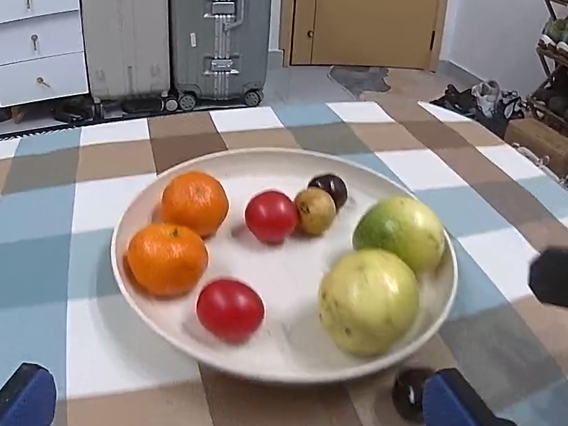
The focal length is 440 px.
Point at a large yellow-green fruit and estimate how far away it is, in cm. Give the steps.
Position in the image: (368, 300)
Edge pixels: (332, 337), (405, 264)
Span in the image = √((405 − 332)² + (337 − 264)²) = 103 px
Actual span ≈ 5.4 cm
Distance from the camera = focal length × actual span / span in the image = 440 × 5.4 / 103 = 23.1 cm
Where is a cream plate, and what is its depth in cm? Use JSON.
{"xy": [292, 349], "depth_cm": 24.4}
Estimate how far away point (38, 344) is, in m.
0.242
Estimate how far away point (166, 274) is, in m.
0.254
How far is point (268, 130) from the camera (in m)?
0.468
